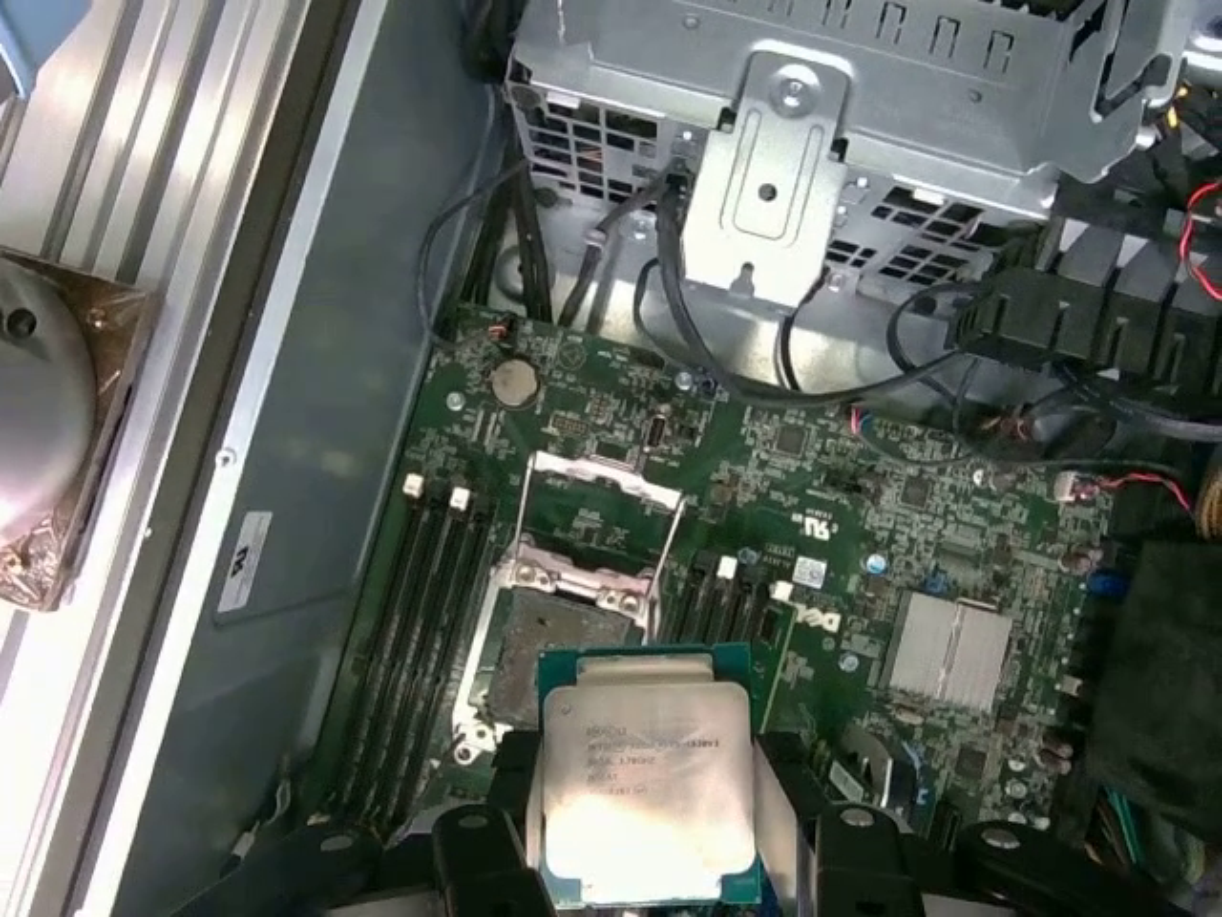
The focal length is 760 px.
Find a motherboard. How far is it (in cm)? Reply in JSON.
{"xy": [592, 497], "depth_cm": 33.1}
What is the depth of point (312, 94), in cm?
18.9
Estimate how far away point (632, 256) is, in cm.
35.1
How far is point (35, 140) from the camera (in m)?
0.372
